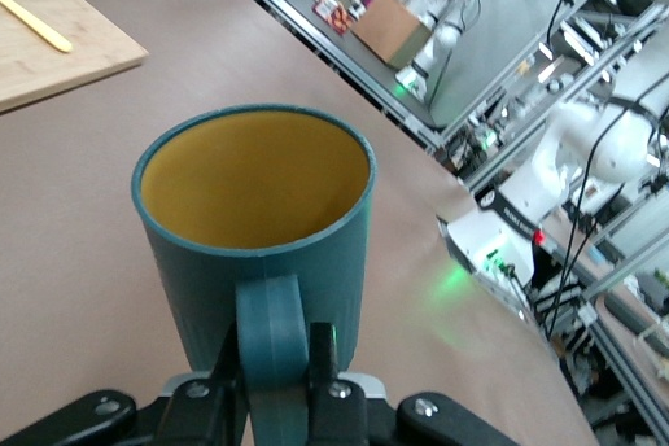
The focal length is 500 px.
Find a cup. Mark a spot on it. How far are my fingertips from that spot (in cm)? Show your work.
Where the fingertips would meet: pixel (279, 351), depth ≈ 16.4 cm
Cup: pixel (250, 195), depth ≈ 20.2 cm
Ahead = object depth - fingertip depth = 20.2 - 16.4 = 3.8 cm
Right of the fingertips ≈ -1.4 cm
Down from the fingertips ≈ -4.9 cm
Distance = sqrt(ahead^2 + right^2 + down^2) = sqrt(3.8^2 + (-1.4)^2 + (-4.9)^2) = 6.4 cm
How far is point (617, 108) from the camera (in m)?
0.907
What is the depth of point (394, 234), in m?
0.857
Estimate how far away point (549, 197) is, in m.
0.963
